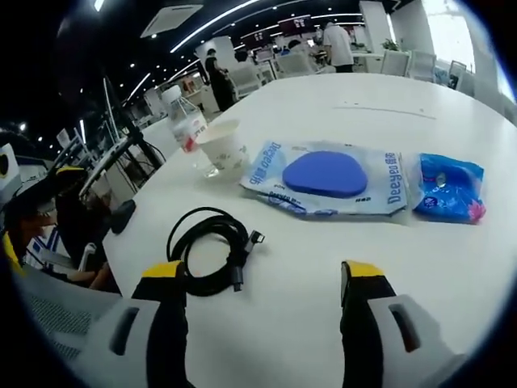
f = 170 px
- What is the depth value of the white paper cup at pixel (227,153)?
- 234 millimetres
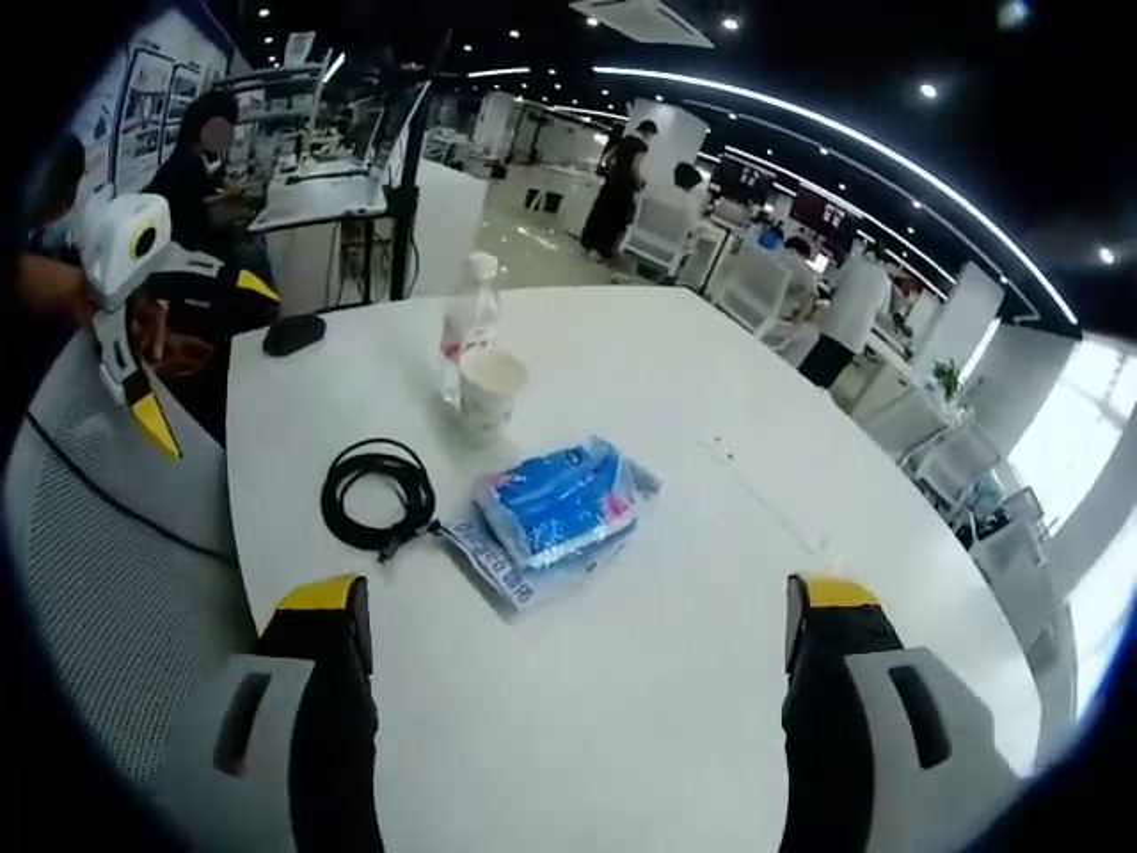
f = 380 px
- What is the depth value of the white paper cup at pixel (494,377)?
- 361 millimetres
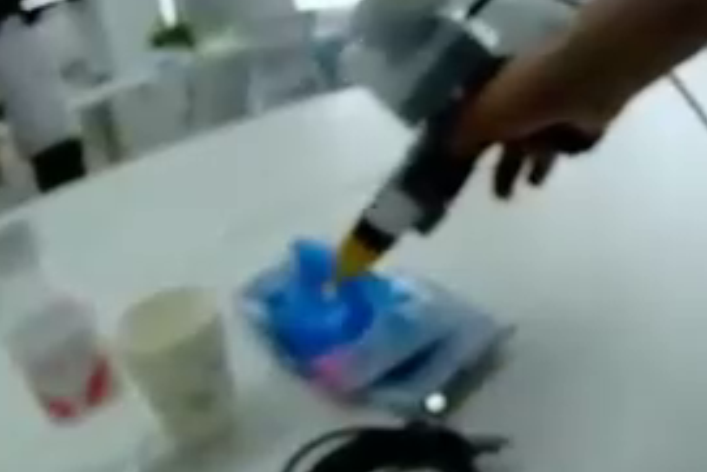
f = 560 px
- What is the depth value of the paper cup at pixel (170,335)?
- 301 millimetres
